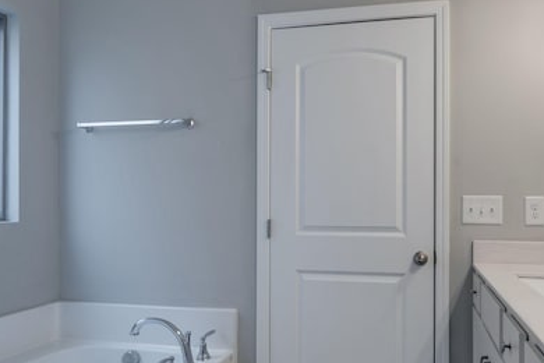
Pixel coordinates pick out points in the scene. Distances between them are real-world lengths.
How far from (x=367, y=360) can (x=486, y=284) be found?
27.7 inches

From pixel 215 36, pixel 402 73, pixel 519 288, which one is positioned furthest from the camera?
pixel 215 36

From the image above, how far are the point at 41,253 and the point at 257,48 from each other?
5.01 ft

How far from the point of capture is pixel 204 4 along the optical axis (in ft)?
6.75

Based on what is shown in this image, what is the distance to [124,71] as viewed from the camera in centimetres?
218

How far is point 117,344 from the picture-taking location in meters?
2.08

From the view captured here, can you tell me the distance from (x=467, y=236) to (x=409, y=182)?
361 mm

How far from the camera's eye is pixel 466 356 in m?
1.59

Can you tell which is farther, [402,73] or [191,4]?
[191,4]

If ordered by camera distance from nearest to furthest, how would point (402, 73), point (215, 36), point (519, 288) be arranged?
point (519, 288) < point (402, 73) < point (215, 36)

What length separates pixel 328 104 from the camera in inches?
71.4

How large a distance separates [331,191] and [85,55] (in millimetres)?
1527

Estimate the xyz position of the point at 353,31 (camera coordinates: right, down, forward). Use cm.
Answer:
(39, -70, 178)

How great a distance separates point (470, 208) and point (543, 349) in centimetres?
101

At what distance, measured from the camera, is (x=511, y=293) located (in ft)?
3.42

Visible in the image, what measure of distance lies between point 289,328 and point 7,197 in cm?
153

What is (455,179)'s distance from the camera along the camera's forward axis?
1.64 metres

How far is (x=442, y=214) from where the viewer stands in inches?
64.1

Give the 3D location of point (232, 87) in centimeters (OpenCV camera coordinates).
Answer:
(-18, -47, 199)

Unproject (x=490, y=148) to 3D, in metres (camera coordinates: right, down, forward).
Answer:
(0.98, -0.15, 1.60)

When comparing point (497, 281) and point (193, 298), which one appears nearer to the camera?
point (497, 281)

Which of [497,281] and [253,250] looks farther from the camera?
[253,250]

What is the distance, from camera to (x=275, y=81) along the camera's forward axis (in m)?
1.90
